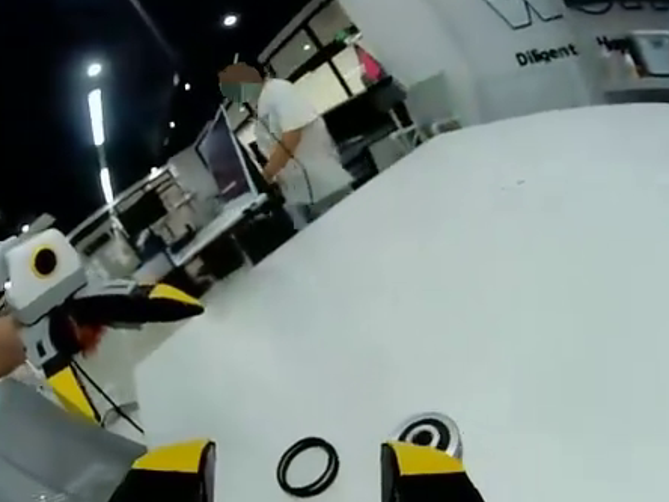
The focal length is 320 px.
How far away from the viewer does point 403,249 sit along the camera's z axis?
407mm

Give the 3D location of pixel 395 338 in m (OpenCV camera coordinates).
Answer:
(0.054, 0.075, 0.266)

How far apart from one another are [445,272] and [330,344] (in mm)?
139

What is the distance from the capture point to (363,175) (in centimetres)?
220.3

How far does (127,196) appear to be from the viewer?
154.05 inches

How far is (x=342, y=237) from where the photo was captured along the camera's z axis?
21.87 inches

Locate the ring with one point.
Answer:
(308,466)

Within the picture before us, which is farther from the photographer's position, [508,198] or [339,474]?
[508,198]

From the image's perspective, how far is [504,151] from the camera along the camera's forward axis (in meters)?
0.57

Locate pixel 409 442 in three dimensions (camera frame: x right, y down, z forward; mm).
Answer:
(45, 105, 151)

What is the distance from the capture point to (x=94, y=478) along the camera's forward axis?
195mm

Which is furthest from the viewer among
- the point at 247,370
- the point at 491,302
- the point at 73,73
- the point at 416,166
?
the point at 73,73

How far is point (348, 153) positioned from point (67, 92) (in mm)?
2515

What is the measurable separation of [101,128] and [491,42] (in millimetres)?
3646

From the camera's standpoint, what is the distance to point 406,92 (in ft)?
7.11

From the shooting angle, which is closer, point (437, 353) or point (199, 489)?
point (199, 489)

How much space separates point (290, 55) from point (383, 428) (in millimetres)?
4055

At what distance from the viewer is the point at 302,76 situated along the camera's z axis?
3.44 meters
